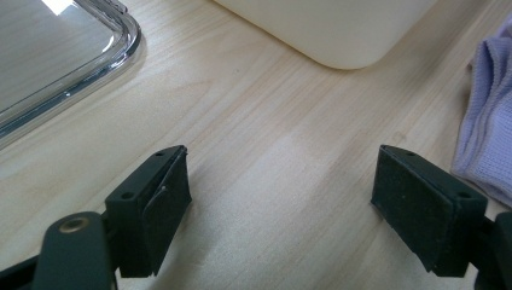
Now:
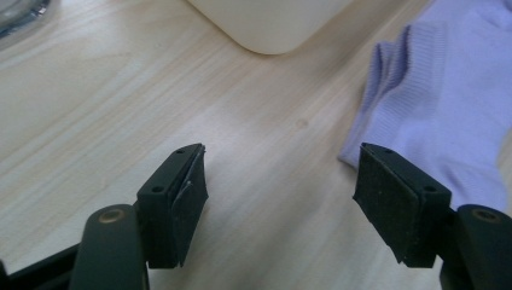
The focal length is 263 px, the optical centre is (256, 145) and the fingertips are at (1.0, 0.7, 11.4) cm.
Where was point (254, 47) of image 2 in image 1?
[333, 63]
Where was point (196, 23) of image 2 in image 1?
[270, 48]
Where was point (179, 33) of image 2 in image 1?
[255, 58]
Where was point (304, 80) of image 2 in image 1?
[392, 92]
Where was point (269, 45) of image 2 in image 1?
[350, 58]
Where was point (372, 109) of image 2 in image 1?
[489, 114]
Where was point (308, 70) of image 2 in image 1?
[394, 82]
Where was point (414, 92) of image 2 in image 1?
out of view
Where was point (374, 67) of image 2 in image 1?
[481, 67]
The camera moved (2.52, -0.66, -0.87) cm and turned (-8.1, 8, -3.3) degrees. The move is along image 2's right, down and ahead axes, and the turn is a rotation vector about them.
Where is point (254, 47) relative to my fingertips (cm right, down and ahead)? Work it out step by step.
Same point in image 1: (333, 63)
Lens distortion: small
Corrected for the turn = (333, 63) rotated by (8.1, -8, 3.3) degrees = (303, 27)
Shift in x = 303 - 254 = 49 px
Pixels from centre = 303 - 256 = 47 px
Depth = (focal length * move right - pixels from centre * move ahead) / shift = (263 * 2.52 - 47 * (-0.87)) / 49 = (662.76 - (-40.89)) / 49 = 703.65 / 49 = 14.4 cm
Right of the camera = (x - centre x) * depth / focal length = (254 - 256) * 14.4 / 263 = -0.1 cm
Down from the camera = (y - centre y) * depth / focal length = (47 - 145) * 14.4 / 263 = -5.4 cm
From the fingertips = (right, down, depth) - fingertips = (-0.1, -5.4, 14.4) - (1.0, 0.7, 11.4) = (-1.1, -6.1, 3.0) cm
Would closing now pinch that exact spot? no
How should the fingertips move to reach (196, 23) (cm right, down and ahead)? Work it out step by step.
Same point in image 1: (270, 48)
Lens distortion: small
Corrected for the turn = (270, 48) rotated by (8.1, -8, 3.3) degrees = (240, 3)
Shift in x = 240 - 196 = 44 px
Pixels from centre = 240 - 256 = -16 px
Depth = (focal length * move right - pixels from centre * move ahead) / shift = (263 * 2.52 - (-16) * (-0.87)) / 44 = (662.76 - 13.92) / 44 = 648.84 / 44 = 14.7 cm
Right of the camera = (x - centre x) * depth / focal length = (196 - 256) * 14.7 / 263 = -3.4 cm
Down from the camera = (y - centre y) * depth / focal length = (23 - 145) * 14.7 / 263 = -6.8 cm
From the fingertips = (right, down, depth) - fingertips = (-3.4, -6.8, 14.7) - (1.0, 0.7, 11.4) = (-4.4, -7.5, 3.3) cm
Would closing now pinch that exact spot? no
